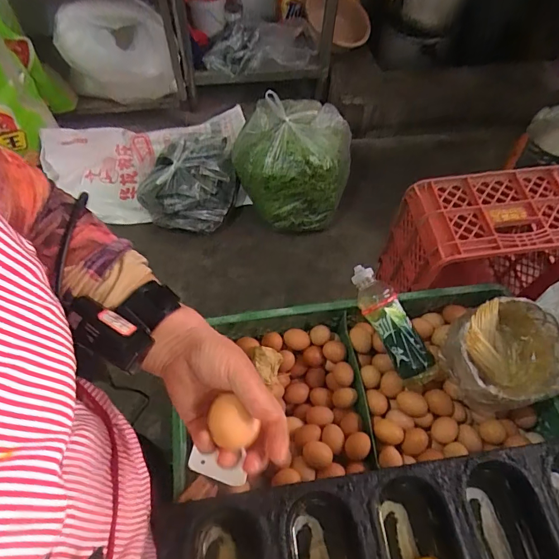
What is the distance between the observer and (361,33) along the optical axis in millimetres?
1605

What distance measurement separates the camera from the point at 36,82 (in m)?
1.384

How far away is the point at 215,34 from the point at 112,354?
1649mm

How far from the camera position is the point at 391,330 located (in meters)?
0.715

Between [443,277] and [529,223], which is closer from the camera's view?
[529,223]

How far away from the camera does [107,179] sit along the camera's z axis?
5.178 feet

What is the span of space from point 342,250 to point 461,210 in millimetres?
730

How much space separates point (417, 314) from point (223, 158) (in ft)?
2.757

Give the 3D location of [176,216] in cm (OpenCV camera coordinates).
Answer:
(-34.8, -21.3, 140.3)

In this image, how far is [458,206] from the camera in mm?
790

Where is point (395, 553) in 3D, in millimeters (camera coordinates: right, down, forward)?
(121, 286, 427)

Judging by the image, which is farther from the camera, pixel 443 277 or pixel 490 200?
pixel 443 277

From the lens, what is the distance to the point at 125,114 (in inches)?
63.24

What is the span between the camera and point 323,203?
1417 mm

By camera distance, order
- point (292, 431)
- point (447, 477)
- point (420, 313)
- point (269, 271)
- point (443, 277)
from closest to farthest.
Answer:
1. point (447, 477)
2. point (292, 431)
3. point (420, 313)
4. point (443, 277)
5. point (269, 271)

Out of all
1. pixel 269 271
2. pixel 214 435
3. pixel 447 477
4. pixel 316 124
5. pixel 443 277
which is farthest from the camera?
pixel 269 271

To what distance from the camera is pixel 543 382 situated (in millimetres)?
679

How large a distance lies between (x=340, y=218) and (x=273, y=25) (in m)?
0.689

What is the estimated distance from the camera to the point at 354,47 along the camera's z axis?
170.7 cm

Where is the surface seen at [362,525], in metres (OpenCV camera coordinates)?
(0.082, 0.243, 0.406)

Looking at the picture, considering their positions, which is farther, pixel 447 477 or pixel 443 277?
pixel 443 277

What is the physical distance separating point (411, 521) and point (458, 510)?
55 millimetres

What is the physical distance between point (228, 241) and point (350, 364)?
0.790 meters
